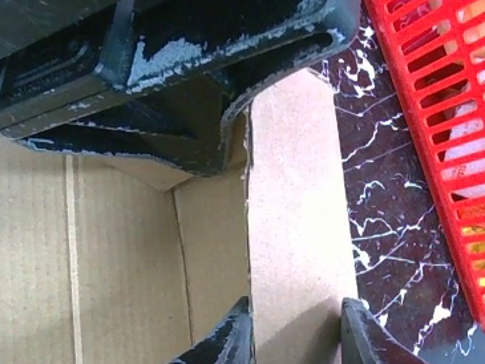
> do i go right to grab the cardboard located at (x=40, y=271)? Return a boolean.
False
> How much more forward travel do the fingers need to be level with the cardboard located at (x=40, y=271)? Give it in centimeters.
2.4 cm
